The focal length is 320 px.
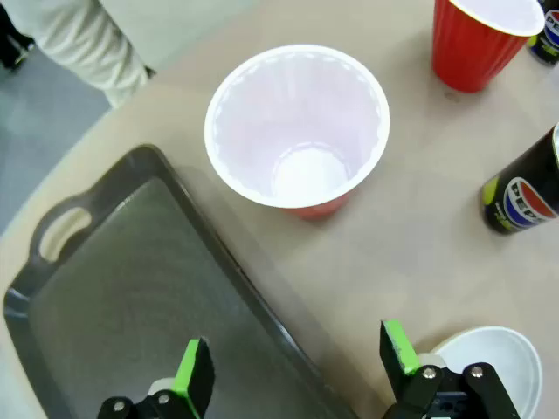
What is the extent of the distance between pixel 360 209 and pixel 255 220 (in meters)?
0.085

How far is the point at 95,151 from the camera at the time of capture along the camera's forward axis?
0.275 meters

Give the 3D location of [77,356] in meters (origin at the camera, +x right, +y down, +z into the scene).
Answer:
(-0.183, 0.131, 0.236)

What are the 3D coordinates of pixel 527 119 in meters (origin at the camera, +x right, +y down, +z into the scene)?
(0.283, -0.109, 0.260)

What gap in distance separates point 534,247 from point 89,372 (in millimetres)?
437

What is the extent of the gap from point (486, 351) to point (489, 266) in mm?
78

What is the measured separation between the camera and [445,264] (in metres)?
0.235

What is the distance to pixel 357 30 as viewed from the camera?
11.46 inches

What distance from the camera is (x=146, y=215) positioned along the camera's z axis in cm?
25.2

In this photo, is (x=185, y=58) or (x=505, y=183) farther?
(x=185, y=58)

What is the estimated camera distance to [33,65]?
4.791 ft

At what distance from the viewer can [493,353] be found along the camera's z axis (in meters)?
0.186

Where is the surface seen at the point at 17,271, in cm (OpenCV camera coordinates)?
(-27.5, 5.9, 25.9)

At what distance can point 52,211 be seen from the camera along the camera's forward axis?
0.871 ft

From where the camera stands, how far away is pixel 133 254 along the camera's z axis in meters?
0.245

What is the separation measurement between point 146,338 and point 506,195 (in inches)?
11.97

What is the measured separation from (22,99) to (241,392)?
2.092m

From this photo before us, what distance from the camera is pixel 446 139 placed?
25.9 centimetres

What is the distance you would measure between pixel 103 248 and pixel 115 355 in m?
0.095

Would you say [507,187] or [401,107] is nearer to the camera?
[507,187]
